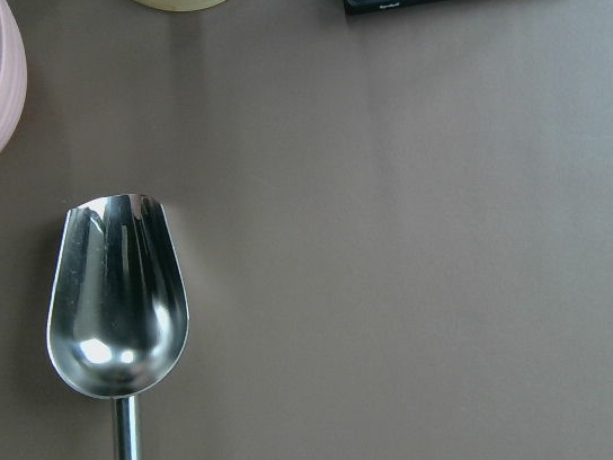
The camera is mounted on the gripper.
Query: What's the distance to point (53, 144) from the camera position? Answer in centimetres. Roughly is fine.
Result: 40
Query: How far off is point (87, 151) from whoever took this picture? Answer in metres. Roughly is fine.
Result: 0.40
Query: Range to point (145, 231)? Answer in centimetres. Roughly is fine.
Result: 39
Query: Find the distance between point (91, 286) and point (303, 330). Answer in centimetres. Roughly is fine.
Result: 16
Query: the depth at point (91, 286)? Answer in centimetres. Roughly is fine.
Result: 38
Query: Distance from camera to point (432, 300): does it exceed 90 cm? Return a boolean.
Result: False
